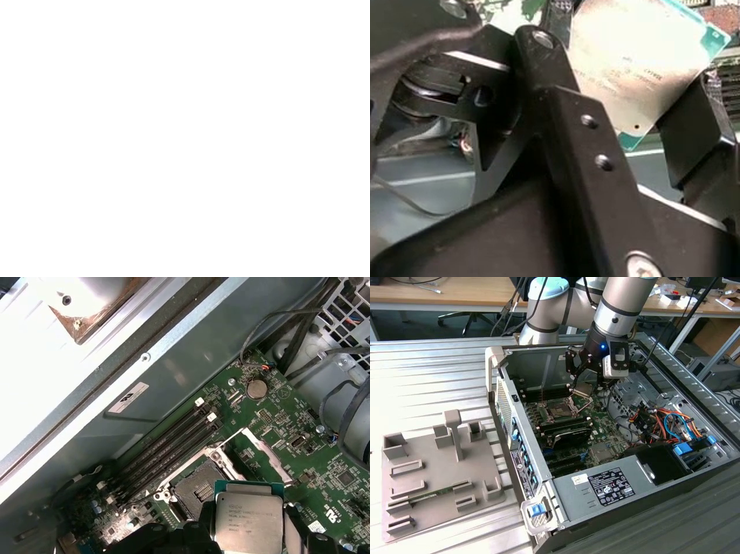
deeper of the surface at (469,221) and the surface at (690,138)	The surface at (690,138)
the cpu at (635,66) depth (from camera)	15cm
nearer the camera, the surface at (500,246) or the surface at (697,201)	The surface at (500,246)
